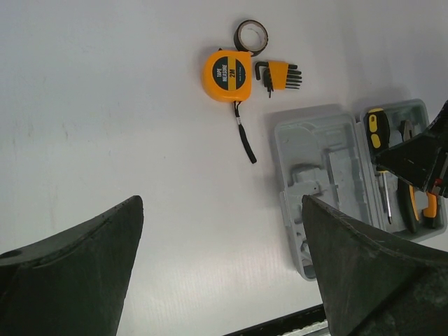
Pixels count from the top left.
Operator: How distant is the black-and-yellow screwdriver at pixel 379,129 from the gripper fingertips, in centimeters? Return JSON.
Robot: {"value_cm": 29}
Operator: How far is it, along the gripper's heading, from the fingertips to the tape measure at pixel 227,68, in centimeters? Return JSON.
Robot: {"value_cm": 21}
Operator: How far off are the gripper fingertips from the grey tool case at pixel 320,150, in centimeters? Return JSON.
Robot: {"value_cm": 25}
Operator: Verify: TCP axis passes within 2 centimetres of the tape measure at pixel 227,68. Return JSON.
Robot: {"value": false}
